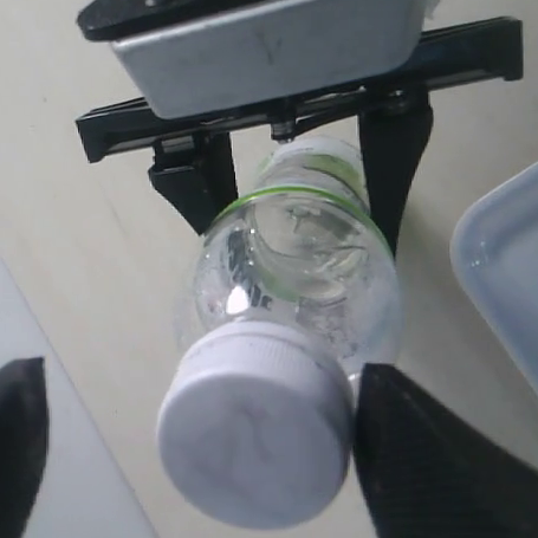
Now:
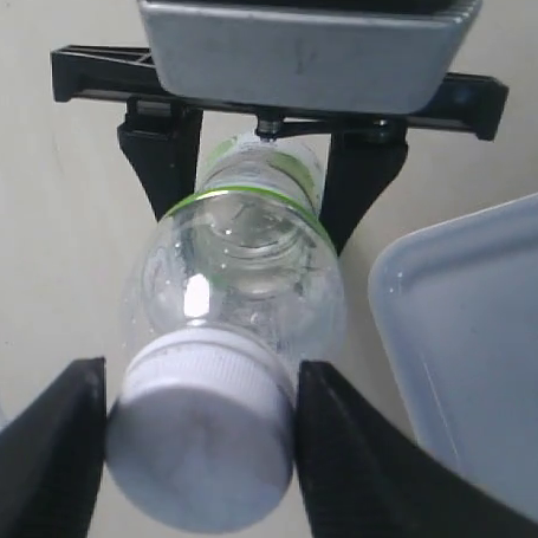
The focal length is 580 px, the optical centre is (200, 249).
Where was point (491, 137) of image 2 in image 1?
[519, 76]
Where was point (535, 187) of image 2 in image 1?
out of view
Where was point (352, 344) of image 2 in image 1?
[454, 330]
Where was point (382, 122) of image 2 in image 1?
[398, 93]
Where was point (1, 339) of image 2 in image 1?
[113, 410]
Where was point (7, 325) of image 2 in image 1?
[115, 395]
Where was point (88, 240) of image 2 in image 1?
[167, 295]
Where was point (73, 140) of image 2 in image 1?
[133, 205]
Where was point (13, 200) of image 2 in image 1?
[93, 276]
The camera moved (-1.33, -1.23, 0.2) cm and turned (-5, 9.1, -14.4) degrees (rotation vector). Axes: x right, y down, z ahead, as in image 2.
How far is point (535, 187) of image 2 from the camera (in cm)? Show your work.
In image 1: out of view, so can't triangulate
Depth ≈ 27.8 cm
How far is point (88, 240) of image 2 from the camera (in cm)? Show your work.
In image 1: (167, 295)
Lens distortion: small
With the camera's turn undone = (167, 295) rotated by (5, -9.1, 14.4) degrees = (70, 224)
Disparity in x = 70 − 88 = -18 px
Pixels from centre = 70 − 200 = -130 px
Depth = (focal length × move right − pixels from centre × move ahead) ÷ disparity = (580 × (-1.33) − (-130) × 0.2) ÷ (-18) = (-771.4 − (-26)) ÷ (-18) = -745.4 ÷ (-18) = 41.4 cm
